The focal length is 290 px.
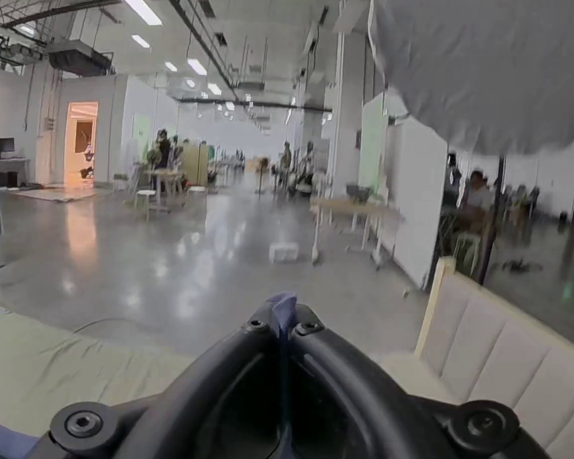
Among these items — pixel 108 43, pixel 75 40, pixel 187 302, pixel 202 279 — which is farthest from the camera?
pixel 108 43

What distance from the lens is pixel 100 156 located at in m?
5.901

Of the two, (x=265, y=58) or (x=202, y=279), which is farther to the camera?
(x=265, y=58)

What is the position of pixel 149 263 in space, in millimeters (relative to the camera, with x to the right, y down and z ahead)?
(-1469, 405, 2855)

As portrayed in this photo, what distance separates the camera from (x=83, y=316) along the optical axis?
177.6 centimetres

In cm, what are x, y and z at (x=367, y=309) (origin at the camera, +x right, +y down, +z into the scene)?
(67.7, 68.9, 231.5)

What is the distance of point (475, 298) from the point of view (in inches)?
27.60

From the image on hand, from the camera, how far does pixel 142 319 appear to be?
6.314ft

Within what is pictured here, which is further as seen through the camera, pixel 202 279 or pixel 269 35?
pixel 269 35

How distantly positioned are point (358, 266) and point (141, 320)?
7.633 ft

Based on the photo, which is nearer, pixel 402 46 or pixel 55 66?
pixel 402 46

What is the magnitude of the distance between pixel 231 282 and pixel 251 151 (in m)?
5.092

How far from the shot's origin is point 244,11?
18.502 feet

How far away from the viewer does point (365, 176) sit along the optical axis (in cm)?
372.9

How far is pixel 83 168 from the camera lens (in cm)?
594.6

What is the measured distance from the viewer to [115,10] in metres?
4.592

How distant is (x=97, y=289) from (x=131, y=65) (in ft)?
21.726

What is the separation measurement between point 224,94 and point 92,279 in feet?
19.623

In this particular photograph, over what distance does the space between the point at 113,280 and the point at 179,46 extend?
259.11 inches

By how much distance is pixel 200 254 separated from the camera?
3296mm

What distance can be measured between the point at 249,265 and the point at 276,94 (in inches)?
227.00

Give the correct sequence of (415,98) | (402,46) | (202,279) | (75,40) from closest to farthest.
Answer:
(402,46) < (415,98) < (202,279) < (75,40)

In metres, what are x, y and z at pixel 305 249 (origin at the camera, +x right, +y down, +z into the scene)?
(0.237, 0.268, 3.759)
